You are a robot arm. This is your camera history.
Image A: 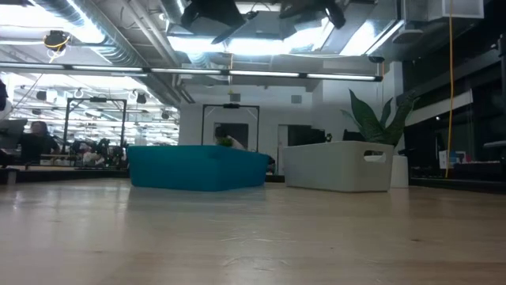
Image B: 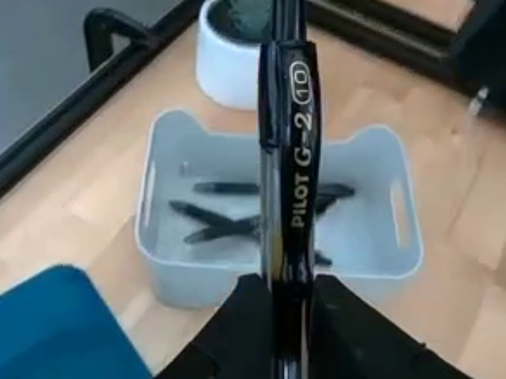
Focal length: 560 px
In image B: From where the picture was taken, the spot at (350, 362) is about seven centimetres away.
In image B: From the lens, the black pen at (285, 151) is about ten centimetres away.
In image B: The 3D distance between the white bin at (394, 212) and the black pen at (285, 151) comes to thirty-seven centimetres.
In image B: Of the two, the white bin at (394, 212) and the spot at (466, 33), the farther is the white bin at (394, 212).
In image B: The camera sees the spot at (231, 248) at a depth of forty-six centimetres.
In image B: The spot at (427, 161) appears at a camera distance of fifty-five centimetres.
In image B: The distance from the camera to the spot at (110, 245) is forty-six centimetres.
